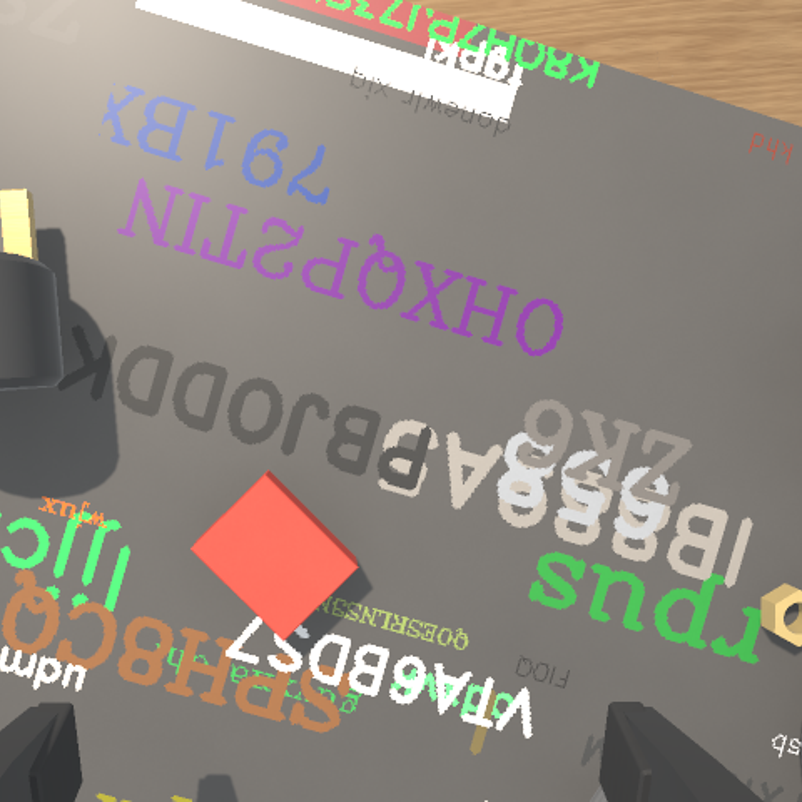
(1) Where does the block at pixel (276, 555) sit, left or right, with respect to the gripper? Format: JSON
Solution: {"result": "left"}
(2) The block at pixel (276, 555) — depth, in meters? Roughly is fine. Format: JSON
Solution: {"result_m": 0.19}
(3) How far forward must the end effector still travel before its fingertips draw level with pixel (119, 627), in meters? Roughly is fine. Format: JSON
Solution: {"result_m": 0.06}
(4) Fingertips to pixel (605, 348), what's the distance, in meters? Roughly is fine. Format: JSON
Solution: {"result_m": 0.12}
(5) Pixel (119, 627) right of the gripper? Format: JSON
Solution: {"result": false}
